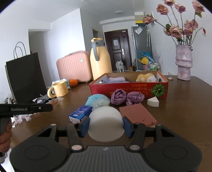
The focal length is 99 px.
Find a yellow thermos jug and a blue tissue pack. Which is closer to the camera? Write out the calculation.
Yellow thermos jug: pixel (100, 61), depth ≈ 59.3 cm
Blue tissue pack: pixel (80, 113), depth ≈ 29.5 cm
Depths: 29.5 < 59.3
Closer: blue tissue pack
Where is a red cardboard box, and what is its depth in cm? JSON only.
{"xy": [129, 89], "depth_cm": 37.3}
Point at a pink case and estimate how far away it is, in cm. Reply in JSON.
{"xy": [74, 67], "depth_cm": 69.8}
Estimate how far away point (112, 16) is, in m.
3.167
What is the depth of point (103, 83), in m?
0.496
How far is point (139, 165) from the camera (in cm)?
4.0
